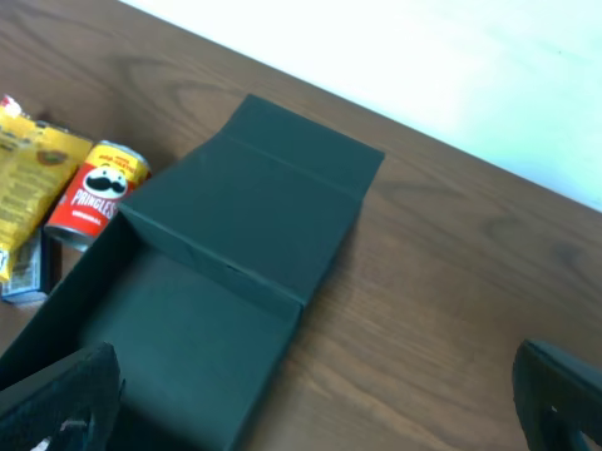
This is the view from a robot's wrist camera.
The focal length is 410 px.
side shift to align with the can at (114, 169) ... Left by 19.9 centimeters
the yellow packet at (8, 213) separation from fingertips ... 41.7 centimeters
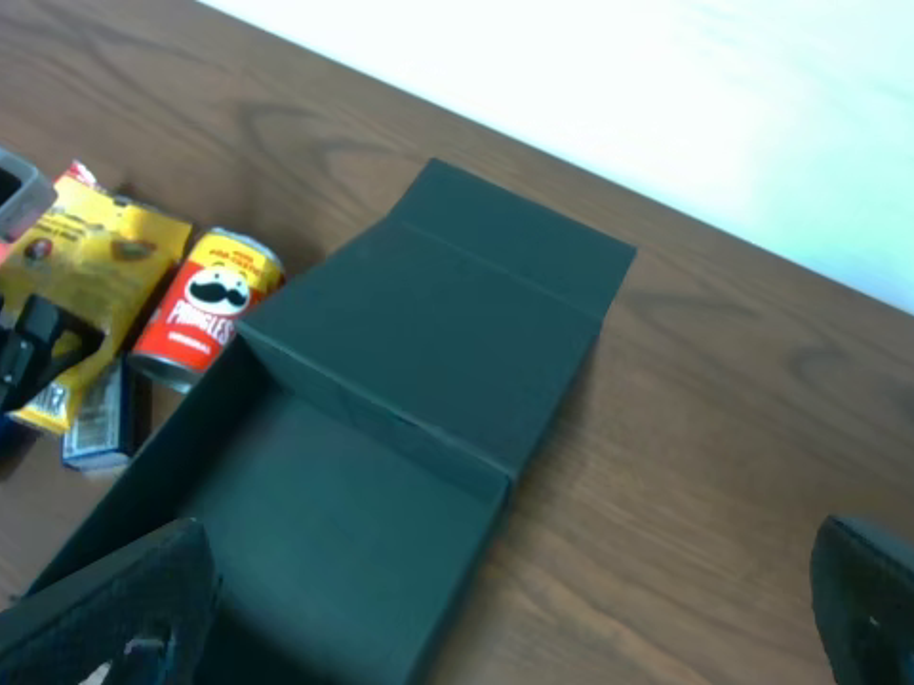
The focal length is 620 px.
side shift to align with the can at (231, 274) ... Left by 18.6 centimeters
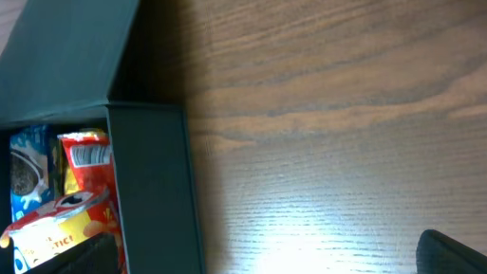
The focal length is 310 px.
side shift to align with the lid at (53, 73) ... Left by 17.7 centimeters
